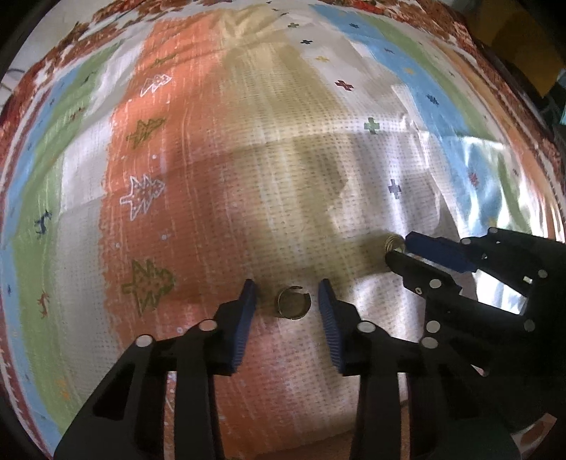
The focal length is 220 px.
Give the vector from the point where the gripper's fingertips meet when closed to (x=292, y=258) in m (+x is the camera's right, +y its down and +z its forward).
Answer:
(0.004, -0.020, 0.001)

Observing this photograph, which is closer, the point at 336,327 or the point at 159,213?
the point at 336,327

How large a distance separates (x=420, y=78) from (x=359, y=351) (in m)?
0.346

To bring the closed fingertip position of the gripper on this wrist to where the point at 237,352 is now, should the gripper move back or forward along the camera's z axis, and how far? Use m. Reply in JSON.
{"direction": "back", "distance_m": 0.058}

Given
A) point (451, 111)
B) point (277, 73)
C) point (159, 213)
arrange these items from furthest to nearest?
point (451, 111) → point (277, 73) → point (159, 213)

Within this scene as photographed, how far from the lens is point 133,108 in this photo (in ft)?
0.495

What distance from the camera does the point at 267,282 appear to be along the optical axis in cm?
12.6

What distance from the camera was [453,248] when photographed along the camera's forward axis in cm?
10.8

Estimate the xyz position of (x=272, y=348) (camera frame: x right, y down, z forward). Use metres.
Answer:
(-0.009, 0.068, 0.117)

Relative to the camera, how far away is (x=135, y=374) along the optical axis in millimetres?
47

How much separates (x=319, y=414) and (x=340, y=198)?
14.9 cm

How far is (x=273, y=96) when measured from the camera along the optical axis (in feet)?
0.533

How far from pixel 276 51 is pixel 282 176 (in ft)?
0.595

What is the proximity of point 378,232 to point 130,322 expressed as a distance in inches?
7.15

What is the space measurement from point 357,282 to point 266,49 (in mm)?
266

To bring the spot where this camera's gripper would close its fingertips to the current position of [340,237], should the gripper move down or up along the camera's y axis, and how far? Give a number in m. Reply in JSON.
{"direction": "up", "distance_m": 0.033}

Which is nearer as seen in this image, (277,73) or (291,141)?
(291,141)

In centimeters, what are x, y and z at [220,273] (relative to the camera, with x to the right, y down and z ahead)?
(-4.0, 2.4, 12.6)

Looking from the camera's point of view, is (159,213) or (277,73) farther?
(277,73)

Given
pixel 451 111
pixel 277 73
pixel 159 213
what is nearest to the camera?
pixel 159 213

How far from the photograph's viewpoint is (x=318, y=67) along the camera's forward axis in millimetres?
181

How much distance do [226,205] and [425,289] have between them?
0.430 feet

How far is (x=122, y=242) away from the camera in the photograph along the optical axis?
0.403ft

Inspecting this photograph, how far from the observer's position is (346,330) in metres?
0.080

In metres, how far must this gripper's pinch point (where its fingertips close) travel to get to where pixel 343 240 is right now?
0.048

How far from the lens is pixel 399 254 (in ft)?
0.423

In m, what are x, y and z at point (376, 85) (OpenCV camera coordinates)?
(0.096, -0.159, 0.178)
